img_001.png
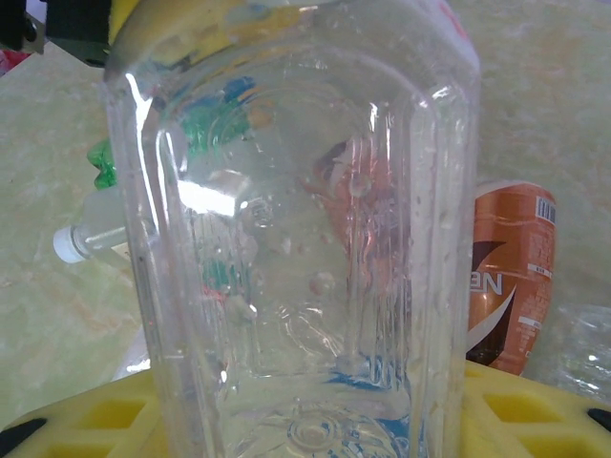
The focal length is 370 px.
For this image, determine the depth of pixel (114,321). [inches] 12.0 inches.
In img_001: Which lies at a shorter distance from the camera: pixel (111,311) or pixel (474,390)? Pixel (474,390).
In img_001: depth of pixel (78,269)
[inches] 13.1 inches.
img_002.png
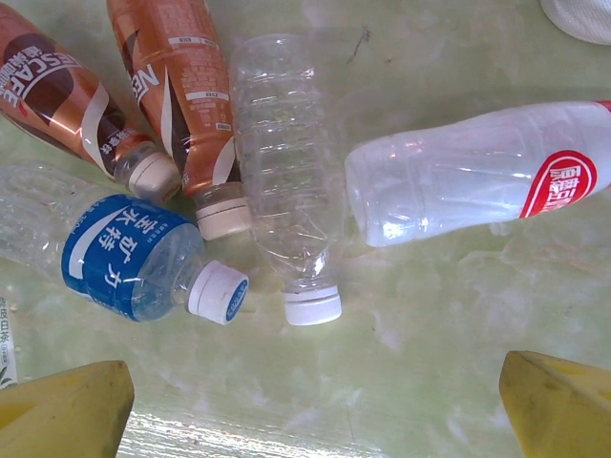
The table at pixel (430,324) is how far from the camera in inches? 8.7 inches.
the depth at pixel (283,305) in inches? 9.2 inches.
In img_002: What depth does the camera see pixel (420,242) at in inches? 9.0 inches.
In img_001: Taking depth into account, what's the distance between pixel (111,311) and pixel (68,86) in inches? 12.7 inches.
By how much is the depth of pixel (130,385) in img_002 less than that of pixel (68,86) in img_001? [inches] 14.5 inches.
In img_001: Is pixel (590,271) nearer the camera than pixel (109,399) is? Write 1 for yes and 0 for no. 0
